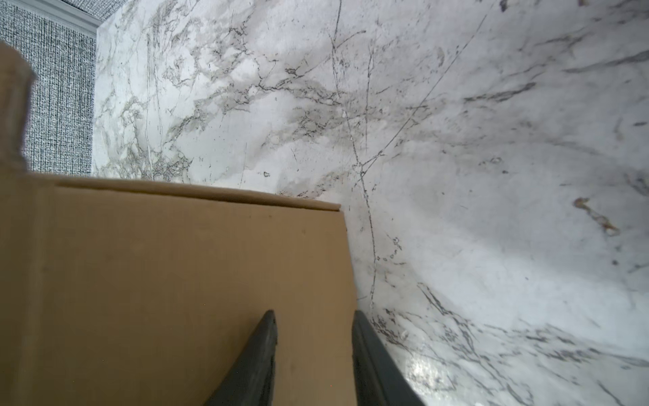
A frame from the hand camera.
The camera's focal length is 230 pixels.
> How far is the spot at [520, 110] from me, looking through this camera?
12.0 cm
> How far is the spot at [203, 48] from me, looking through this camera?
29.8 cm
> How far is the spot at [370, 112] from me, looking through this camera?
16.7 cm
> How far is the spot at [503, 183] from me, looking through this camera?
12.3 cm
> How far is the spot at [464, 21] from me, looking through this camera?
13.5 cm
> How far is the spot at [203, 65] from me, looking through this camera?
29.8 cm
